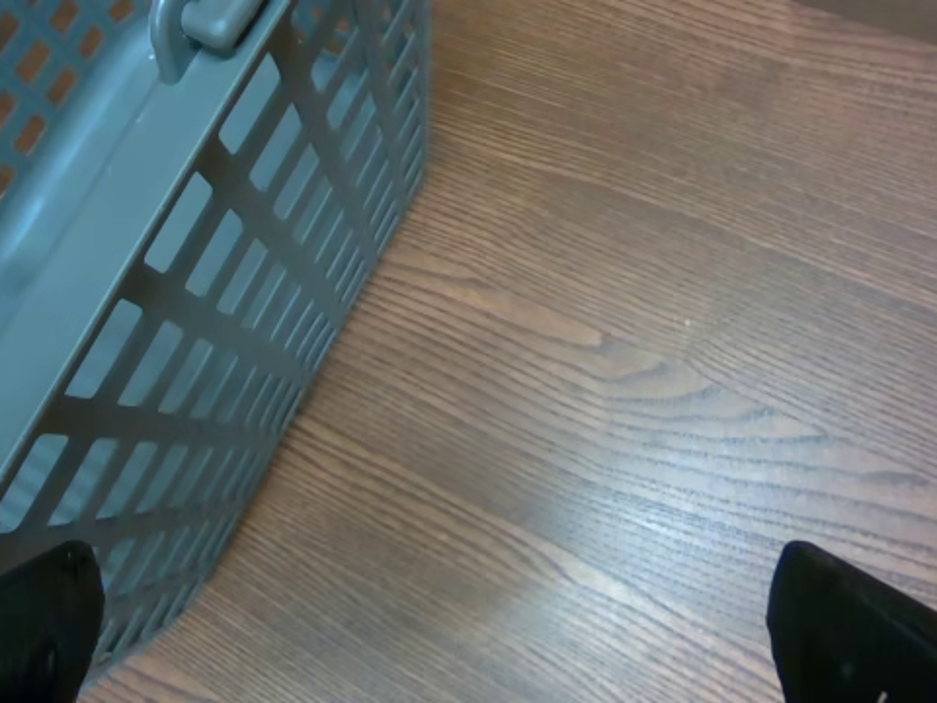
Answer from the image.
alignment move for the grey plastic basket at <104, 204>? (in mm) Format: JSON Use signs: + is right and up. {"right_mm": -65, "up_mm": 43}
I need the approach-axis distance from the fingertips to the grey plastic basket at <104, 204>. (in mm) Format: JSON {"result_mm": 59}
